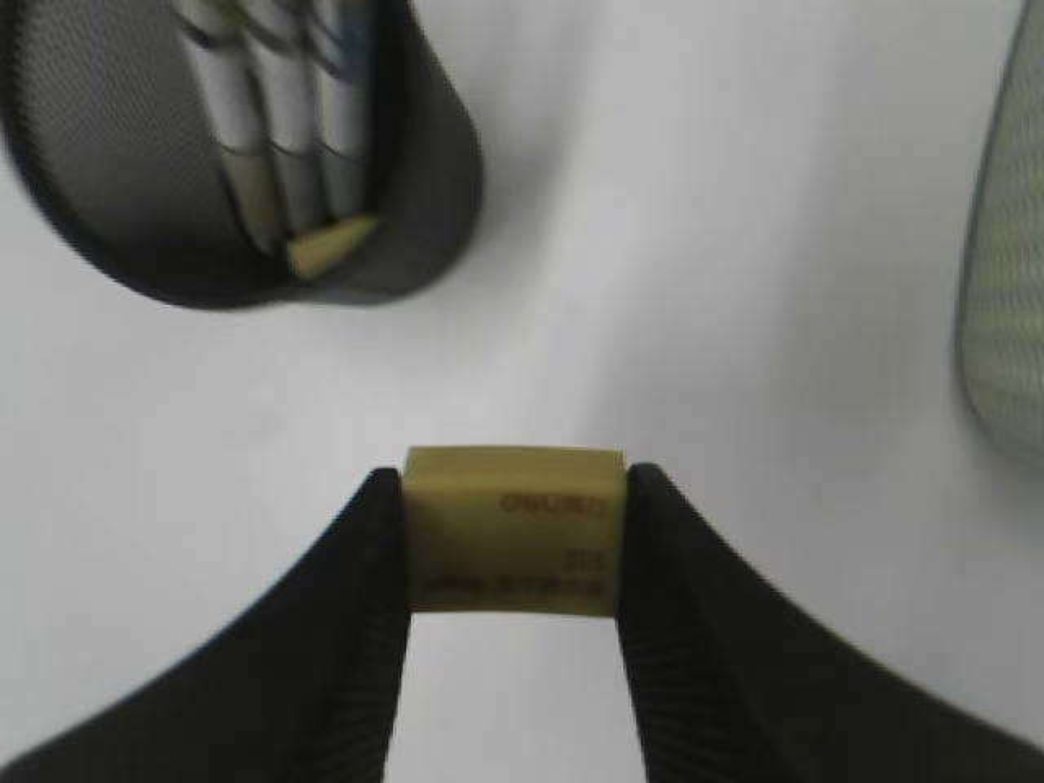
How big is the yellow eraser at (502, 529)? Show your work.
True span ≈ 2.9 cm
Endpoints: (407, 527), (620, 533)
Span in the image = √((620 - 407)² + (533 - 527)²) = 213 px
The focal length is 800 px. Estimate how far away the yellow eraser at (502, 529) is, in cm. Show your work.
Distance = focal length × true span / span in the image = 800 × 2.9 / 213 = 10.9 cm
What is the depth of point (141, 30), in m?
0.17
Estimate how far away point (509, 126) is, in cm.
23.4
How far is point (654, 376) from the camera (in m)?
0.24
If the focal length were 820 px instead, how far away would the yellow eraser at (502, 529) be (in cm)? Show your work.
Distance = focal length × true span / span in the image = 820 × 2.9 / 213 = 11.2 cm
